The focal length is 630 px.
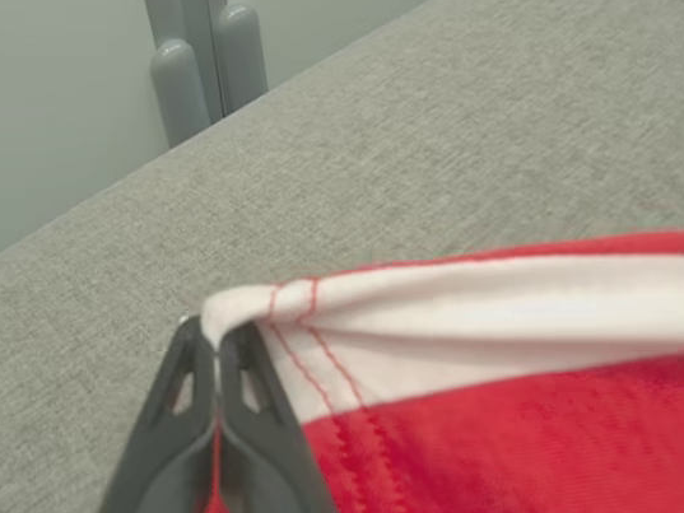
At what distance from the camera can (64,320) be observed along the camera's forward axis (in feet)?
0.535

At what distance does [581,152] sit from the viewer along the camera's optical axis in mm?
205

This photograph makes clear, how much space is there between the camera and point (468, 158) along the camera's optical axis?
0.206 metres

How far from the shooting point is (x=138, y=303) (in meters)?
0.167

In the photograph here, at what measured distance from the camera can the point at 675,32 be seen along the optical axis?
255 millimetres

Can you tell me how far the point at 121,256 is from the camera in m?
0.179

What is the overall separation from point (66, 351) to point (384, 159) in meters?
0.115

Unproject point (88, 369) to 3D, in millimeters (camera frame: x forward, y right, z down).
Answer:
(150, -65, 29)

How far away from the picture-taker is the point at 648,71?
0.775ft

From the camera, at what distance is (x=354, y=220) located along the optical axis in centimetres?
18.8

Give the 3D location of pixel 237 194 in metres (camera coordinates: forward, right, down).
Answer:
(0.197, -0.033, -0.020)

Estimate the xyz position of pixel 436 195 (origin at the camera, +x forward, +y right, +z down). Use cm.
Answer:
(19.5, 2.6, -1.7)

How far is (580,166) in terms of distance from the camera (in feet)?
0.660
